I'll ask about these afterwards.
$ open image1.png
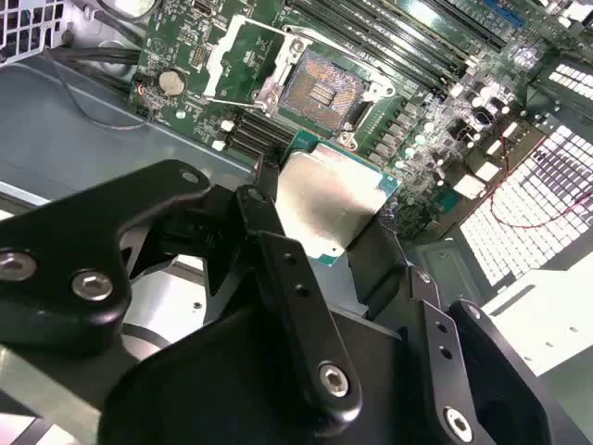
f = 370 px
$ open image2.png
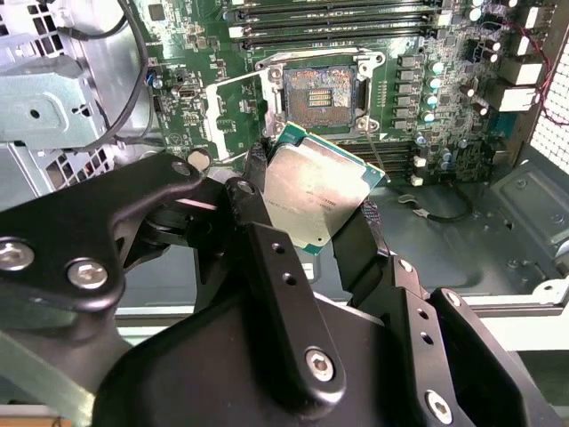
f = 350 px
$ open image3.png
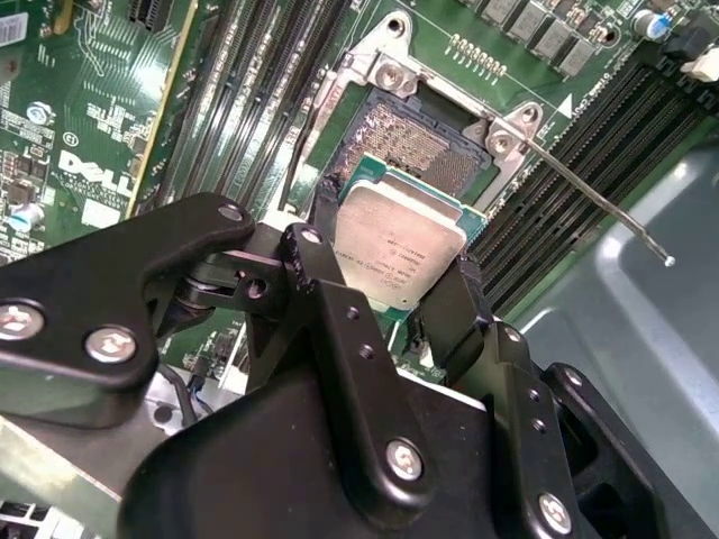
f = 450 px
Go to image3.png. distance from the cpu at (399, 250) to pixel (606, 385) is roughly four inches
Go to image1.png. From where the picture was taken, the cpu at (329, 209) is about six inches away.
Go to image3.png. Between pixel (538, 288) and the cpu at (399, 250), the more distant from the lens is pixel (538, 288).
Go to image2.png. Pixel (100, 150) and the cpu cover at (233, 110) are five inches apart.
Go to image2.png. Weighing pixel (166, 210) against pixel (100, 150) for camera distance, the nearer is pixel (166, 210).
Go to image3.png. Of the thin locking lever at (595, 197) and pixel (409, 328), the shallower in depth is the thin locking lever at (595, 197).
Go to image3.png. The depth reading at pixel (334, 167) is six inches.
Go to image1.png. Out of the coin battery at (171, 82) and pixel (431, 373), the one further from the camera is the coin battery at (171, 82).
